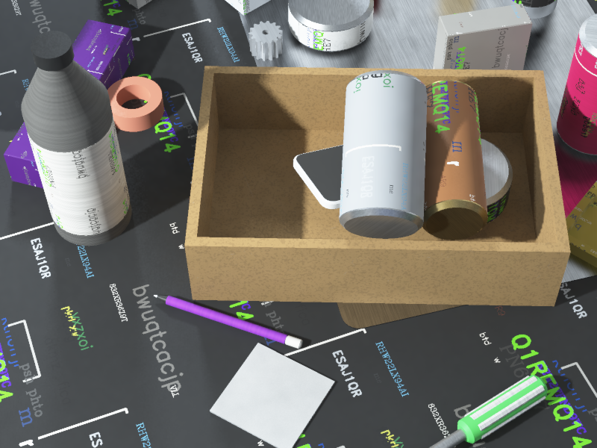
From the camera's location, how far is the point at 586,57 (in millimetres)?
956

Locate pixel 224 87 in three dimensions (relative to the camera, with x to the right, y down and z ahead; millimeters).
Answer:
(-66, -122, 1014)

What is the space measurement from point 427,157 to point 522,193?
13.4 centimetres

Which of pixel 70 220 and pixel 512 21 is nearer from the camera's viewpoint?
pixel 70 220

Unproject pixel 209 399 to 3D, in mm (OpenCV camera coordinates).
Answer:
(-70, 138, 885)

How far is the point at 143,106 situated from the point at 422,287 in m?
0.324

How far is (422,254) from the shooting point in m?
0.883

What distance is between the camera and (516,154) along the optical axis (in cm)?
103.3

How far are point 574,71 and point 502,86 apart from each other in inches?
2.48

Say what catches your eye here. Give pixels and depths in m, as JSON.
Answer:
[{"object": "can", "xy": [383, 155], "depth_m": 0.869}]

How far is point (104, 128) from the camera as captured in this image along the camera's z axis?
88.8 centimetres

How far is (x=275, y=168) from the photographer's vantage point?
1.026 m

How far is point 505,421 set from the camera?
0.858 m

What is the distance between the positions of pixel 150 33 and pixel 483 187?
41.6cm

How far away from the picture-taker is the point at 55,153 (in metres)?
0.885

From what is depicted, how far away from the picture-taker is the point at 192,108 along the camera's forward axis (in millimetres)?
1079

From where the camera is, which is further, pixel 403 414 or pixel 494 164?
pixel 494 164
